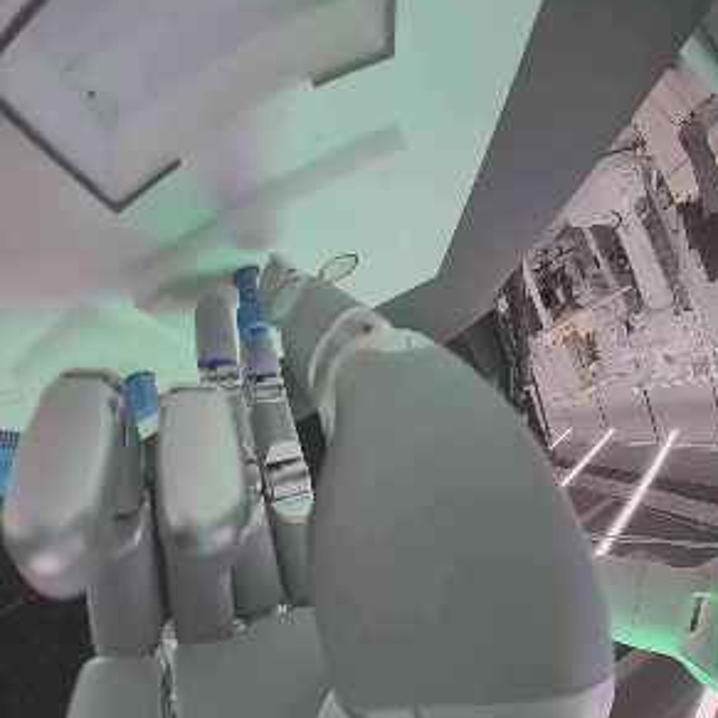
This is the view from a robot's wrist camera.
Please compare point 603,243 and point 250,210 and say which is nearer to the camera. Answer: Point 250,210.
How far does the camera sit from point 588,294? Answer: 279.8 centimetres.
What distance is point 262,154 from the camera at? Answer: 9.1 centimetres.
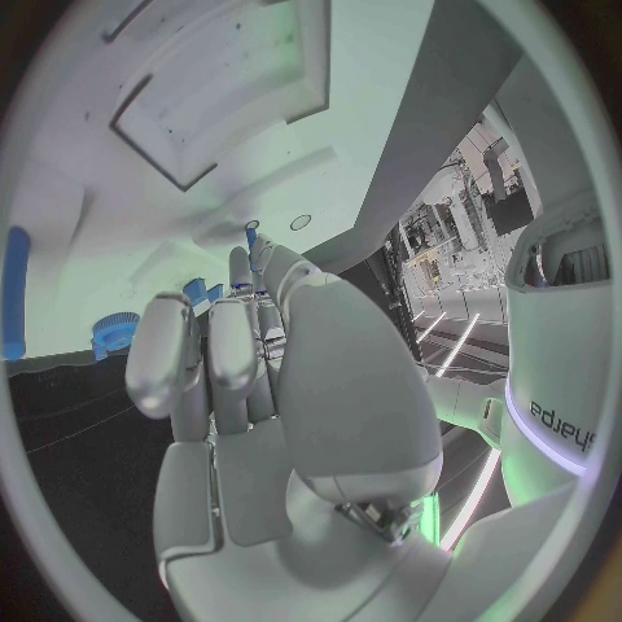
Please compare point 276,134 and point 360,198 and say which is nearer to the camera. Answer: Point 276,134.
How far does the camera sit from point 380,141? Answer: 10.5 centimetres.
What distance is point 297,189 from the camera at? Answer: 12.0 centimetres.
